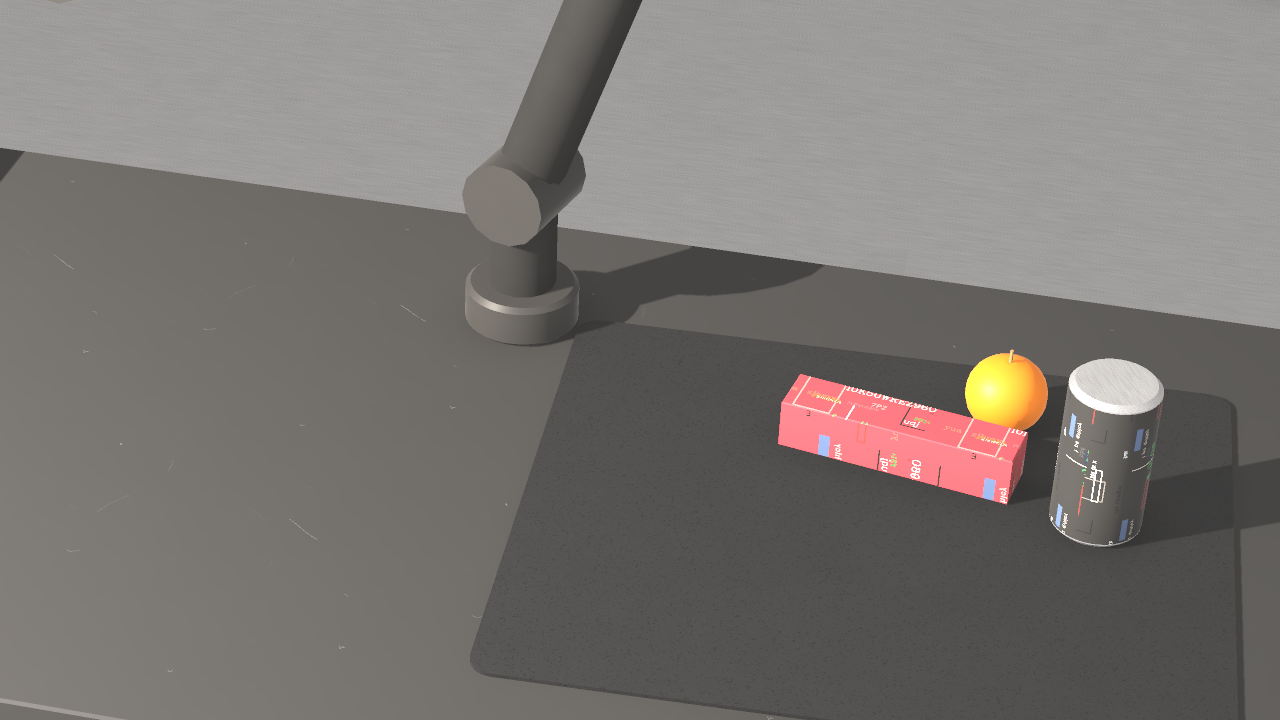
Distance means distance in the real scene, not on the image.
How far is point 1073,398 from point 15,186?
93.3 centimetres

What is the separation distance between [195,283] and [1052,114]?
221.8 cm

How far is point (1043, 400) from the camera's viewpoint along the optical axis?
210.4 cm

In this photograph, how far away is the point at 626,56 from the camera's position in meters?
4.330

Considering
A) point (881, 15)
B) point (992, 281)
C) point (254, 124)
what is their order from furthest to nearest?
point (881, 15) > point (254, 124) > point (992, 281)

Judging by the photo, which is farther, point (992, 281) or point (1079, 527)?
point (992, 281)

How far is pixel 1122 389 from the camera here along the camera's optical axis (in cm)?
196.3

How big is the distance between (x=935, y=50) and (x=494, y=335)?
2.307 metres

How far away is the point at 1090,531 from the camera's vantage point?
2003 mm

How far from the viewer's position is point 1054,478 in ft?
6.624

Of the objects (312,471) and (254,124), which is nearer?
(312,471)

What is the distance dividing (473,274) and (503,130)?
1.922 m

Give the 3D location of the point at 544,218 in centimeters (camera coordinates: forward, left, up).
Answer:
(213.9, 7.2, 10.7)

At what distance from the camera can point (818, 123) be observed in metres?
4.179

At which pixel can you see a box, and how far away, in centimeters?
[903,438], 205.6 centimeters

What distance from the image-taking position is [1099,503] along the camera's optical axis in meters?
1.989

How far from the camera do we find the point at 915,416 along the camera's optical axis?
207.3 centimetres

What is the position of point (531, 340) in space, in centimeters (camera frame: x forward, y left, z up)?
(219.7, 8.4, 1.5)
